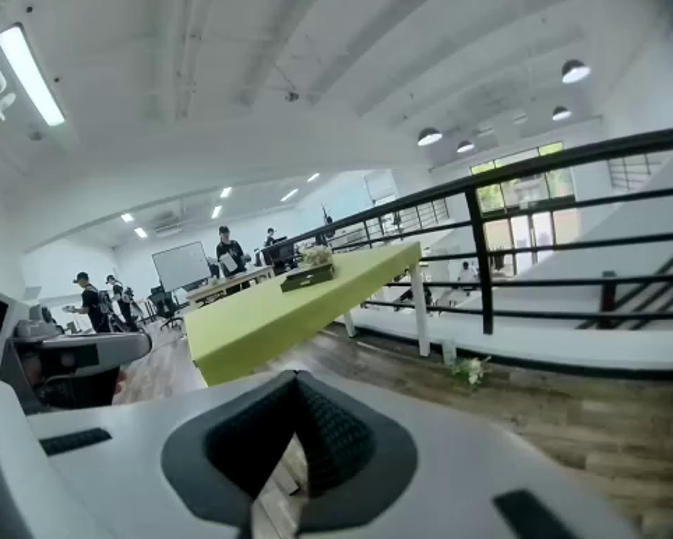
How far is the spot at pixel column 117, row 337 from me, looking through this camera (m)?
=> 0.11
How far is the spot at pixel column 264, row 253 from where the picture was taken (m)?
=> 3.14
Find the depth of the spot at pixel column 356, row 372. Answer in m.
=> 1.38
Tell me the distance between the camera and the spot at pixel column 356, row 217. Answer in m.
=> 1.58
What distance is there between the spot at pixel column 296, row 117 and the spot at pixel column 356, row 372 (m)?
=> 4.30
